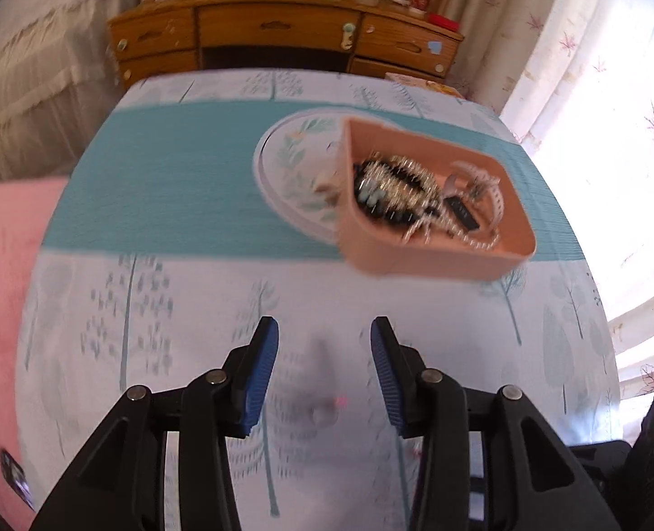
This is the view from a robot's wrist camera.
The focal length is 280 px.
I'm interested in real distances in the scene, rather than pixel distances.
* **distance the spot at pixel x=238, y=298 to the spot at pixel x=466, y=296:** 0.180 m.
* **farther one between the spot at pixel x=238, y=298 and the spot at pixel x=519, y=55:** The spot at pixel x=519, y=55.
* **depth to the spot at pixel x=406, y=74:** 0.735 m.
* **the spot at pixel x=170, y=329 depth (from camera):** 0.164 m.
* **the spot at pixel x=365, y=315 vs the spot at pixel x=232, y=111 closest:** The spot at pixel x=365, y=315.
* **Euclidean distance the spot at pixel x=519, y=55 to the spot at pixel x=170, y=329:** 0.915 m.
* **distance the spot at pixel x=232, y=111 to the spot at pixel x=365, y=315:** 0.271 m.
